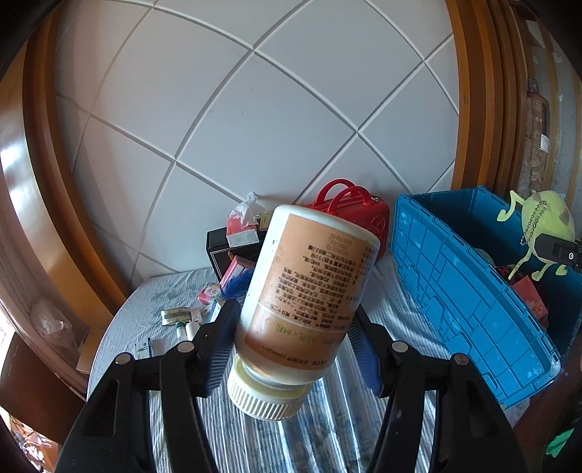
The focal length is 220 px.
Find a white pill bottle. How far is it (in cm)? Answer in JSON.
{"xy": [306, 302], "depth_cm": 8.0}
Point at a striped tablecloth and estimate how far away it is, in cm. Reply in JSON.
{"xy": [327, 429], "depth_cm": 35.9}
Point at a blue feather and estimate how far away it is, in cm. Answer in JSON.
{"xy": [233, 287], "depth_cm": 62.9}
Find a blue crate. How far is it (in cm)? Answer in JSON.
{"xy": [469, 295], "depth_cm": 32.0}
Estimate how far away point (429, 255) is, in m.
0.443
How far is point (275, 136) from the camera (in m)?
0.621
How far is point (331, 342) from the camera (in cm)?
8.5
